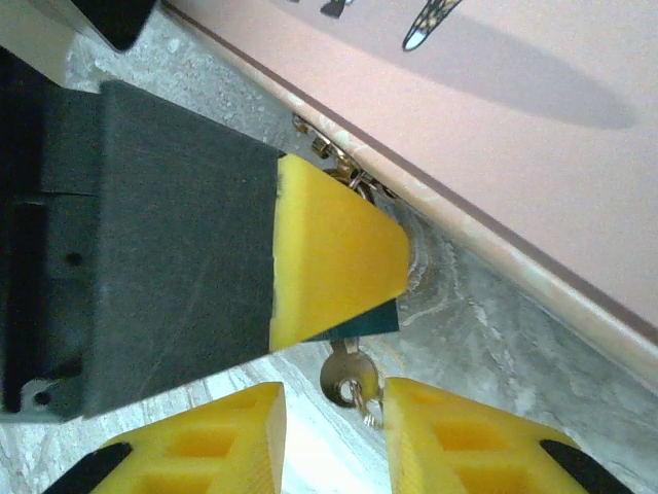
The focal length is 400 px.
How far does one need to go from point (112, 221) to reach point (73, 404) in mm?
35

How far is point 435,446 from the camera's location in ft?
0.207

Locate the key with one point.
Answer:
[342,373]

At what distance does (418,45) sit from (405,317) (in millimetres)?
103

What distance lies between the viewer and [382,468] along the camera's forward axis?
0.507 ft

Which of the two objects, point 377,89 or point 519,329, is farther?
point 519,329

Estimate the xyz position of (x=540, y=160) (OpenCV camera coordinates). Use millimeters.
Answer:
(37, -15, 70)

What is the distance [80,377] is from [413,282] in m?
0.121

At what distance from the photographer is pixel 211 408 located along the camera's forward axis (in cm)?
7.7

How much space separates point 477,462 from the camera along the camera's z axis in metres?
0.059

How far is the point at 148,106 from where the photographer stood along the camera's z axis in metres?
0.070

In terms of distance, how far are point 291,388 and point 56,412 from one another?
115 mm

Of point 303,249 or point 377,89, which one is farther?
point 377,89

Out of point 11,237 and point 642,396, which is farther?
point 642,396

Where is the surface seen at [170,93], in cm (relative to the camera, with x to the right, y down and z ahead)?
(-10.3, -9.9, 25.7)

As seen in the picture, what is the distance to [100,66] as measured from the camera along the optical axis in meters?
0.300

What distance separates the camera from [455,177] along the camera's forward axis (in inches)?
3.04

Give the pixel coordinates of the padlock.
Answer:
(362,323)

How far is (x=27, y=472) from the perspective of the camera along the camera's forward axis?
0.247 metres
